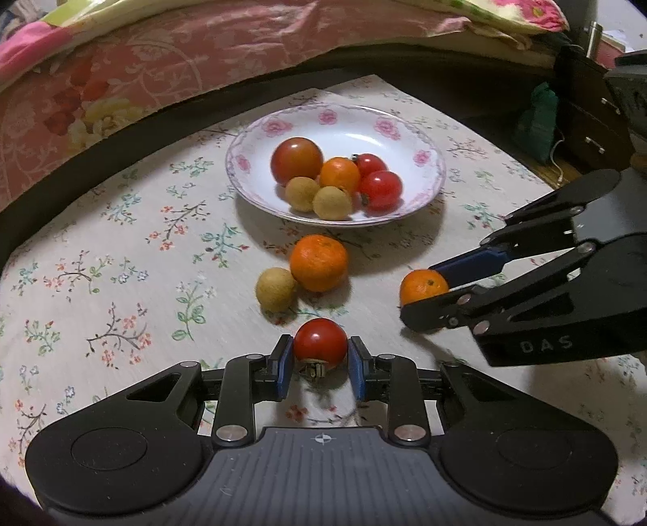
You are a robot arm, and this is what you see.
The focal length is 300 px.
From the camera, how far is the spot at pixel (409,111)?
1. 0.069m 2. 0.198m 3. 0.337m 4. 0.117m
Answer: 3
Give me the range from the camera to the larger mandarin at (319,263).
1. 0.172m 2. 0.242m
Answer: 1
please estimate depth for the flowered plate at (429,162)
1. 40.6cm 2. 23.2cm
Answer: 2
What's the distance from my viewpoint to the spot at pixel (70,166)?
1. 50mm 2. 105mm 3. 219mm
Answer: 3
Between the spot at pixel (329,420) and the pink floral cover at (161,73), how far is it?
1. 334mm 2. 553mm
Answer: 1
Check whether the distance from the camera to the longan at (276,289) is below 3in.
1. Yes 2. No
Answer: 2
